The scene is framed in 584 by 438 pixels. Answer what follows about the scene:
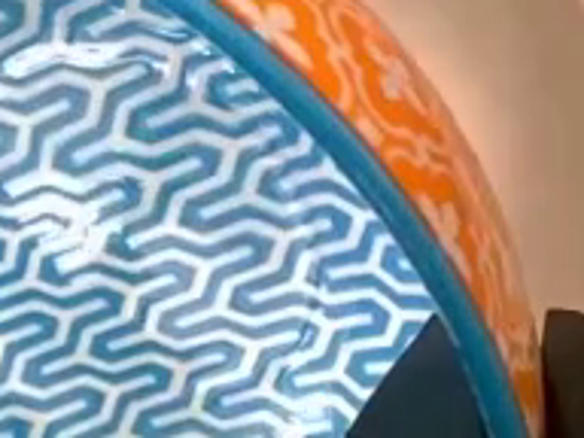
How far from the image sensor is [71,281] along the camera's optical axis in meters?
0.149

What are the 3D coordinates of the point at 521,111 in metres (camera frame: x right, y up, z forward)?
(0.048, 0.023, 0.204)

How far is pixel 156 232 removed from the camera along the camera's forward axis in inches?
5.71

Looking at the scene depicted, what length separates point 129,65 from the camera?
5.29 inches

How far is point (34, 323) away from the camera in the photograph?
0.492 ft

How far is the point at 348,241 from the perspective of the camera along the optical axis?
0.444 ft

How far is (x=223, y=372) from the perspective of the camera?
14.6cm

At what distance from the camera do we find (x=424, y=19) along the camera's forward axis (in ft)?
0.691

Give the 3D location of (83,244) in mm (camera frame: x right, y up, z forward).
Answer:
(-30, -4, 147)

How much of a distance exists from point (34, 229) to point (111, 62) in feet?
0.096

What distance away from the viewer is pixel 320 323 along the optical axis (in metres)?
0.140

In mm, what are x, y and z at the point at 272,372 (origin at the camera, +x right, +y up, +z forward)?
(-3, -22, 144)

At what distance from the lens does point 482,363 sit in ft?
0.256
